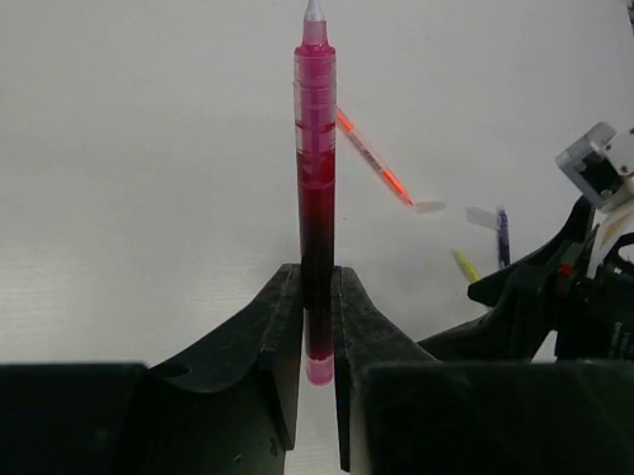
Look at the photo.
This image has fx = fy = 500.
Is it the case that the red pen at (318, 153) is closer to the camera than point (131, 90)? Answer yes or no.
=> yes
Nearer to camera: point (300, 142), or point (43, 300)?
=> Point (300, 142) sits closer.
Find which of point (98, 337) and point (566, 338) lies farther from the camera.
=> That would be point (98, 337).
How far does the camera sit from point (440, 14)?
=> The camera is 21.9 inches from point (440, 14).
